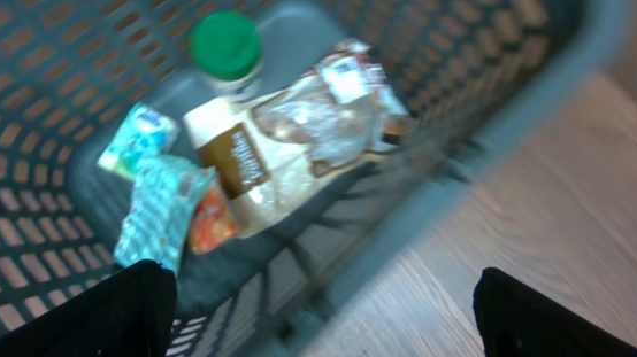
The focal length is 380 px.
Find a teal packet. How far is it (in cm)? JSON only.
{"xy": [173, 184], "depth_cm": 36.3}
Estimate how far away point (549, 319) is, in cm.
6.8
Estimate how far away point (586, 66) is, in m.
0.19
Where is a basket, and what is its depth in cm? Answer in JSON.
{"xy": [489, 18], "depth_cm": 28.5}
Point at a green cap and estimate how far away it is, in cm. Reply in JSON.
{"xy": [225, 40], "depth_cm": 35.8}
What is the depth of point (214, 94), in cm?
42.5
